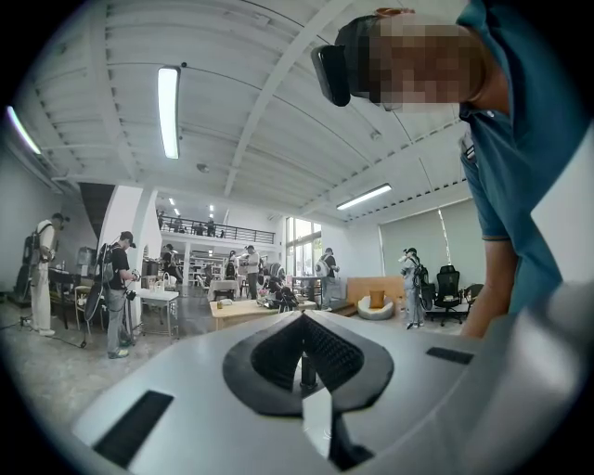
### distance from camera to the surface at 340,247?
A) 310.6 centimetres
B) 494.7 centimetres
B) 494.7 centimetres

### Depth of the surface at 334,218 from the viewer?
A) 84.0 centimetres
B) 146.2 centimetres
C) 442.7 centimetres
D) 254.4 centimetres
C) 442.7 centimetres

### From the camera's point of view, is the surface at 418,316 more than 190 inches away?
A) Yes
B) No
B) No

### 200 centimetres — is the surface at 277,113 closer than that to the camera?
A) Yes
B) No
A) Yes

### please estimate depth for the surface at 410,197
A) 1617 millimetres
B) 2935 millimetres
B) 2935 millimetres

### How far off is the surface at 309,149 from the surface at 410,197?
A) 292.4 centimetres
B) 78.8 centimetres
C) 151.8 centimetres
A) 292.4 centimetres

